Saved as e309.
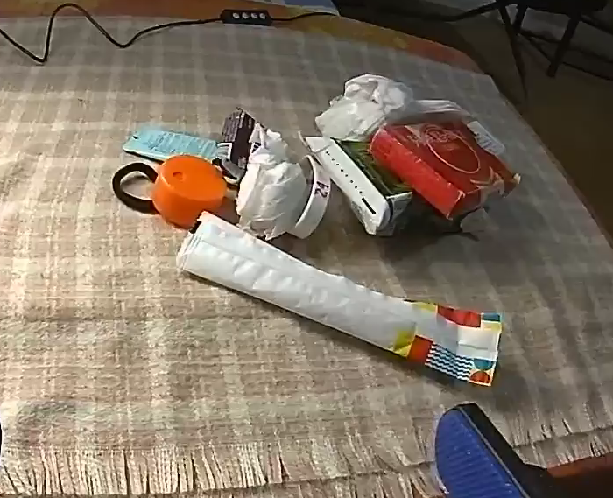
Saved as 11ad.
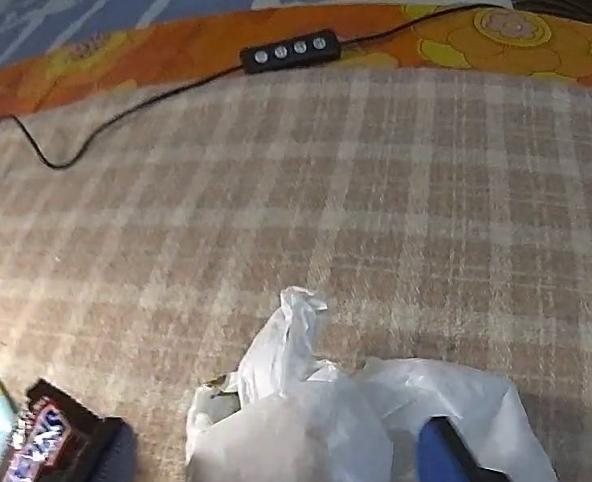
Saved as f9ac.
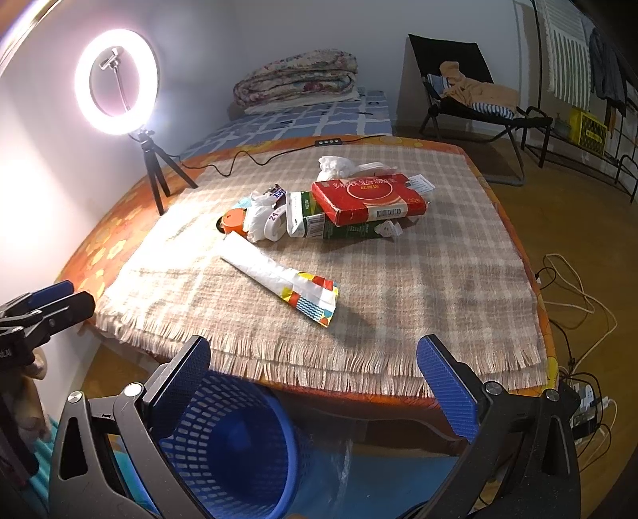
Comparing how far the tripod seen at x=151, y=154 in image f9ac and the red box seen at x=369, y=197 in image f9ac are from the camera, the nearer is the red box.
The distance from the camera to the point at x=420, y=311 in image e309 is 313 mm.
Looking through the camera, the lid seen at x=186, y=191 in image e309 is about 327 mm away.
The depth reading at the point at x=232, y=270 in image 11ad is 228 mm.
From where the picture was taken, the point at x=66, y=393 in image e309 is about 244 mm away.
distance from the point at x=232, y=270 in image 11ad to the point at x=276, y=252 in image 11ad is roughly 22 mm
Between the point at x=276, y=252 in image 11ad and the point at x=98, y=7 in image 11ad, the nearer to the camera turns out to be the point at x=276, y=252 in image 11ad.
